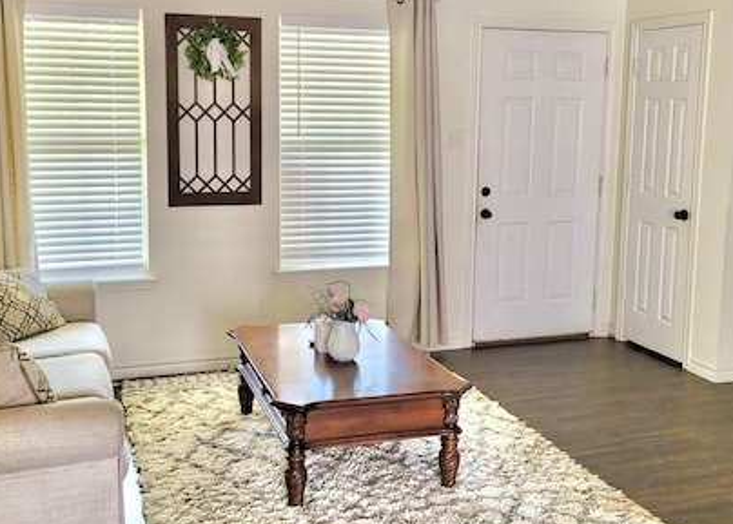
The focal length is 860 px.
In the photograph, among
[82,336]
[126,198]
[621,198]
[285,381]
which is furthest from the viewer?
[621,198]

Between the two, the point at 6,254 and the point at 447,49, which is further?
the point at 447,49

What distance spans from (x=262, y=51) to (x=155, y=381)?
203cm

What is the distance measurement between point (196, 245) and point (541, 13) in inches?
106

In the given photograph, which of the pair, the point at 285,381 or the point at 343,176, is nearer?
the point at 285,381

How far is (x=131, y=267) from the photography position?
5.07 meters

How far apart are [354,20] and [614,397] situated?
2.68 metres

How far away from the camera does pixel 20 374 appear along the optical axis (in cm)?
273

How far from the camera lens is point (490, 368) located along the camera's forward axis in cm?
531

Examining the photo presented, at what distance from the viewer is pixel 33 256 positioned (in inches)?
183

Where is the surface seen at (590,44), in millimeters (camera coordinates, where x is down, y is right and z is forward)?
(-1470, 1512, 5722)

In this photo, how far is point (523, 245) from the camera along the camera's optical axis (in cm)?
582

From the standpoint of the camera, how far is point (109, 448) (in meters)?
2.73

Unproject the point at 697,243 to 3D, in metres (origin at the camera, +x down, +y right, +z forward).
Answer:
(-0.11, 2.01, 5.19)

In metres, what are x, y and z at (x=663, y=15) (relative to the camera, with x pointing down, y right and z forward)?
(-1.57, 1.88, 5.37)

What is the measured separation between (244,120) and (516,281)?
2.16 meters

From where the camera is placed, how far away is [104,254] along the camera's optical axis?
4.98 metres

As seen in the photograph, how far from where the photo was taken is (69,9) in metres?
4.64

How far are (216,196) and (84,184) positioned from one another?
0.75m

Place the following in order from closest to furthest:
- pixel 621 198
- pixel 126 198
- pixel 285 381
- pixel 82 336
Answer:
1. pixel 285 381
2. pixel 82 336
3. pixel 126 198
4. pixel 621 198

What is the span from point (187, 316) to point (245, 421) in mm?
1077

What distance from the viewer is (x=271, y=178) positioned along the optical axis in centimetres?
516

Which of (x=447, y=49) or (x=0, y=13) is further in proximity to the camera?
(x=447, y=49)
